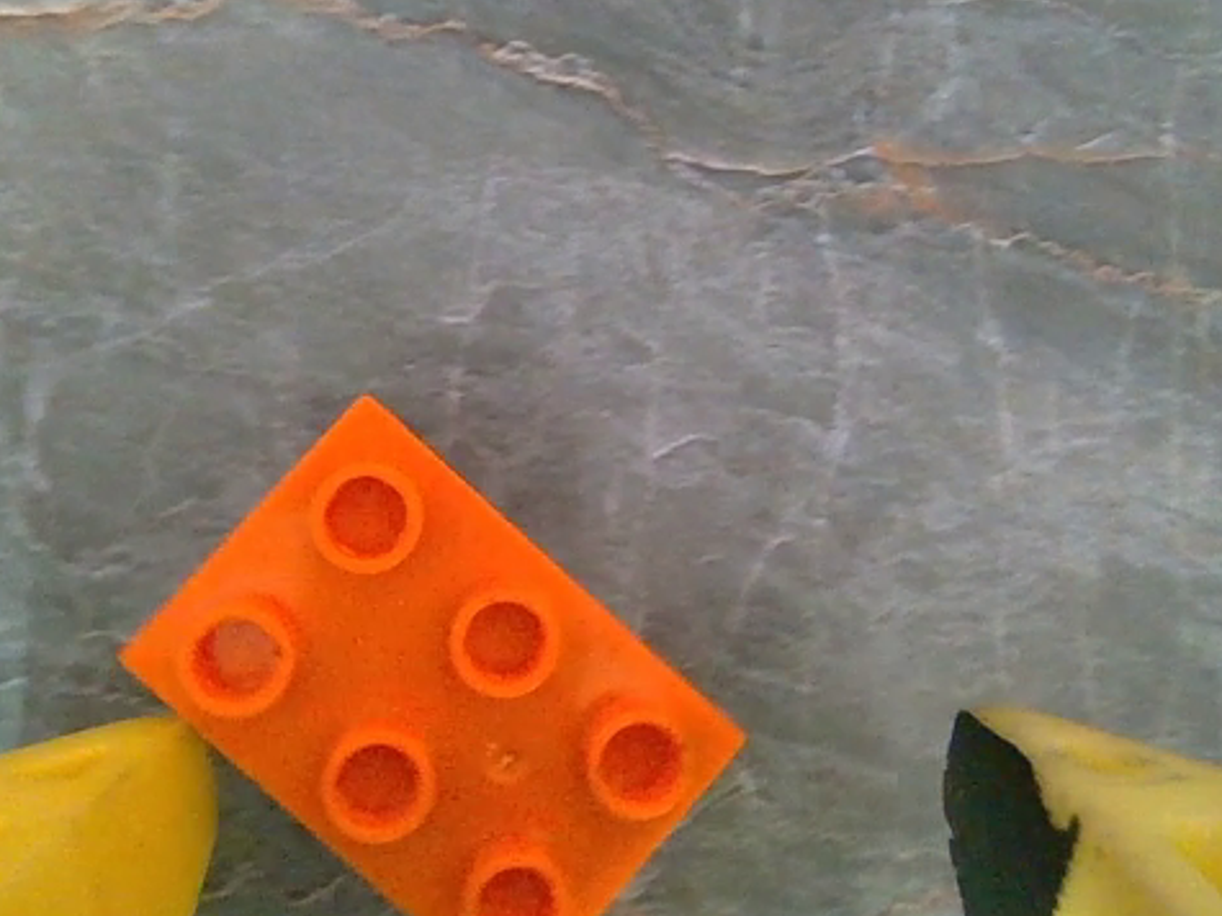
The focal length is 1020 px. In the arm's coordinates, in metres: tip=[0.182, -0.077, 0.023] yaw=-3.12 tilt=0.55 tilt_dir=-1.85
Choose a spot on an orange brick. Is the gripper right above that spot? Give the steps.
Orange brick: at (436, 703)
Going straight down, the gripper lands at: (569, 765)
Error right in the image ≈ -0.012 m
Error up in the image ≈ 0.007 m
Image right, in the arm's axes = (cos(yaw), sin(yaw)) = (cos(-3.12), sin(-3.12)) = (-1.000, -0.022)
Image up, in the arm's axes = (-sin(yaw), cos(yaw)) = (0.022, -1.000)
Move = error right × image right + error up × image up = -0.012 × (-1.000, -0.022) + 0.007 × (0.022, -1.000) = (0.012, -0.007) m
New position = tip + move = (0.182, -0.077) + (0.012, -0.007) = (0.194, -0.084) m
Distance to move = √(0.012² + (-0.007)²) = 0.014 m
Lined up (within 0.02 m)? 0.014 < 0.02, so yes
